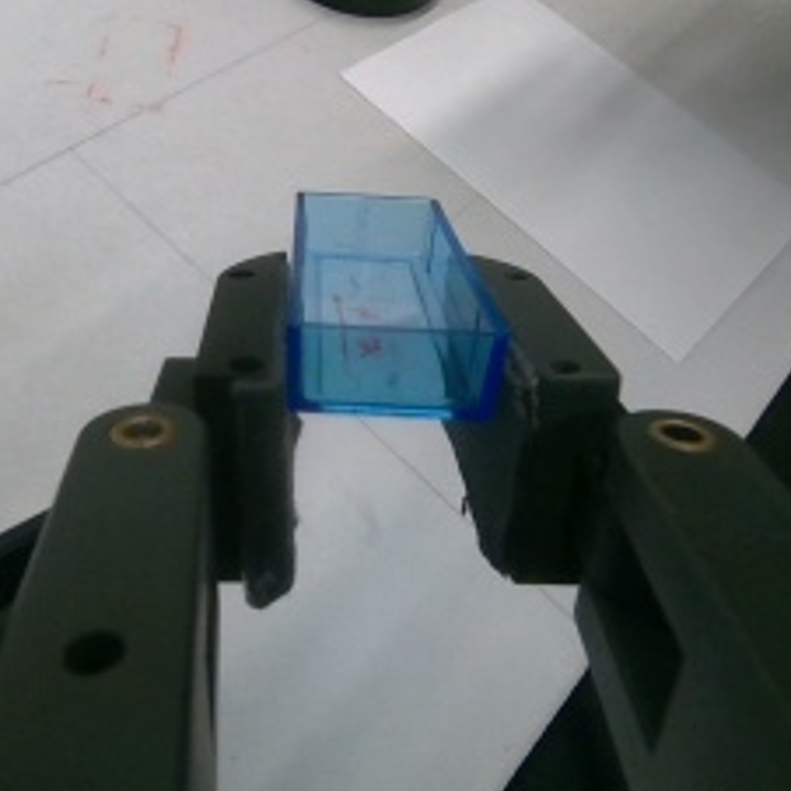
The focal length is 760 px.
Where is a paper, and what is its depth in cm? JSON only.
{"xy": [614, 176], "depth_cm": 26.2}
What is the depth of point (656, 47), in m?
0.304
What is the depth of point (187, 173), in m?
0.227
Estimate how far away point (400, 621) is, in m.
0.174
